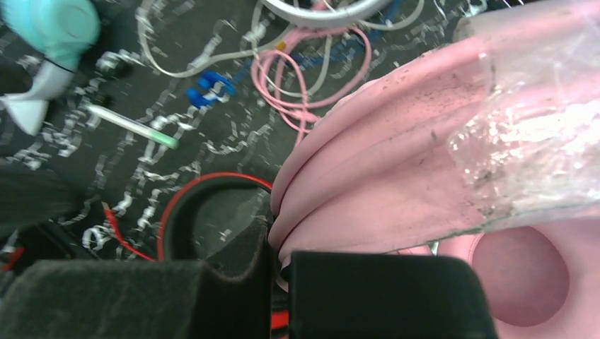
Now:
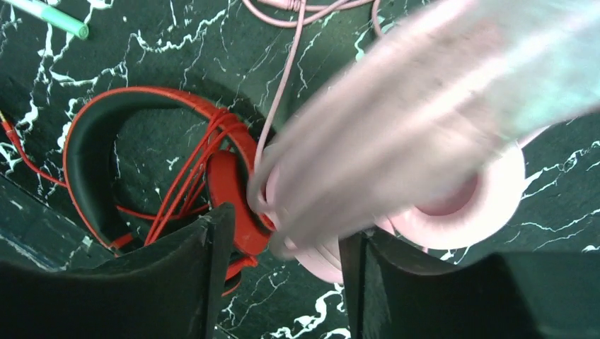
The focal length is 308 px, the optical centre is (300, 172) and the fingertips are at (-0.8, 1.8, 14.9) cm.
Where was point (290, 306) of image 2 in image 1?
out of view
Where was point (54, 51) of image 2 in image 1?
[151, 158]
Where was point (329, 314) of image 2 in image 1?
out of view
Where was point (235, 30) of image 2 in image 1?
[275, 136]
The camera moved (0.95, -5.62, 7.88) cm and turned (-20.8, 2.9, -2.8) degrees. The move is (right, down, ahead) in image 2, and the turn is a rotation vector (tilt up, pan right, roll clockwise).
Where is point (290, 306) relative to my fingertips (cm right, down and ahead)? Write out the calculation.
Same point in image 1: out of view, so can't triangulate
Depth ≈ 33.8 cm
Right of the camera ≈ -1.1 cm
Down from the camera ≈ 14.9 cm
Offset = (right, down, depth) − fingertips = (-1.1, 14.9, 33.8) − (-0.8, 1.8, 14.9) = (-0.3, 13.1, 18.9) cm
Between the fingers? no
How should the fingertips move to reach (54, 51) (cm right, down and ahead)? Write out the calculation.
Same point in image 1: (151, 158)
Lens distortion: small
With the camera's turn undone = (151, 158) rotated by (20.8, -2.9, 2.8) degrees = (120, 28)
Disparity in x = 120 − 54 = 66 px
Pixels from centre = 120 − 300 = -180 px
Depth = (focal length × move right − pixels from centre × move ahead) ÷ disparity = (308 × 0.95 − (-180) × 7.88) ÷ 66 = (292.6 − (-1418.4)) ÷ 66 = 1711 ÷ 66 = 25.9 cm
Right of the camera ≈ -21.0 cm
Down from the camera ≈ -10.3 cm
Offset = (right, down, depth) − fingertips = (-21.0, -10.3, 25.9) − (-0.8, 1.8, 14.9) = (-20.2, -12.1, 11.0) cm
Between the fingers? no
